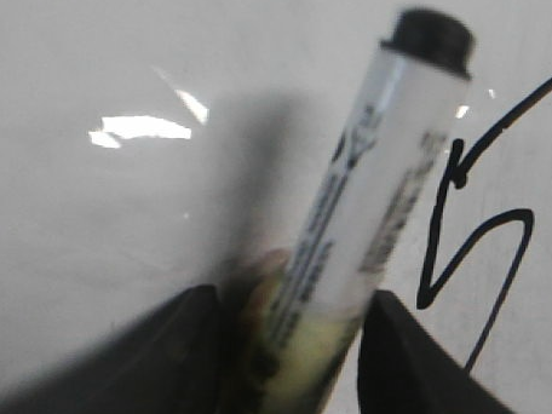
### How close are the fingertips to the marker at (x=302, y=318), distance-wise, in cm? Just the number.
1.8

